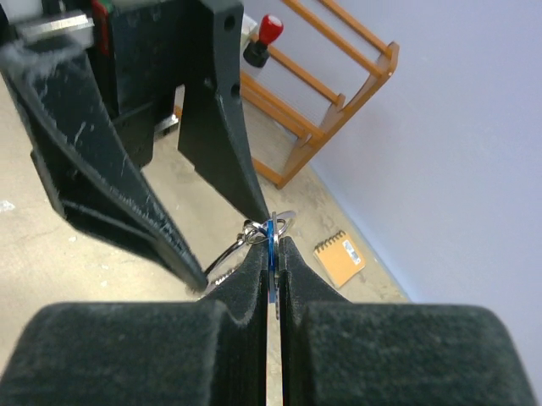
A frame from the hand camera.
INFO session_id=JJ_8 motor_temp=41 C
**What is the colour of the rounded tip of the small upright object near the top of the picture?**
The rounded tip is red.

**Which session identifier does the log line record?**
JJ_8

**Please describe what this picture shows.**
A black gripper holds a thin blue and metallic object above a pale surface, with a wooden rack, a small spiral-bound notepad and a red-tipped object nearby.

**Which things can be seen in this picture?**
A wooden rack, a small spiral-bound notepad, an object with a rounded tip, a thin object in the gripper, and the gripper itself are in view.

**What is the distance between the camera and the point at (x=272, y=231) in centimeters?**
approximately 13.8 centimetres

